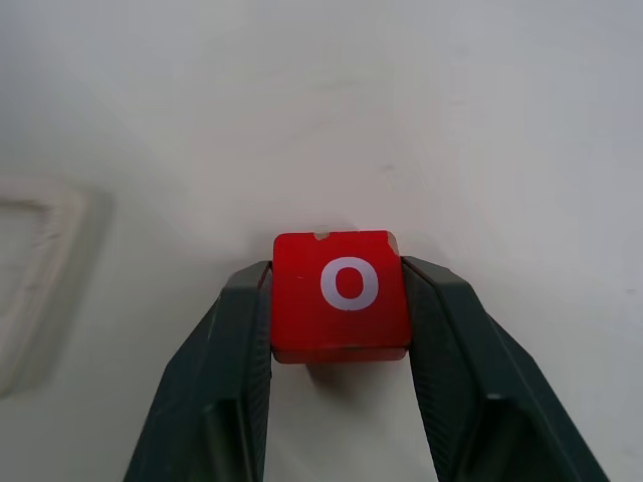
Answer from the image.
The actual distance between the spot at [17, 273] and the spot at [224, 253] is close to 0.05 meters.
In camera coordinates, the spot at [17, 273] has a depth of 0.10 meters.
The range from the camera to the spot at [308, 393] is 0.10 meters.
The distance from the camera to the spot at [246, 323] is 0.07 meters.
The spot at [16, 322] appears at a camera distance of 0.10 meters.
Along the camera's viewing axis, the spot at [224, 253] is 0.11 meters out.
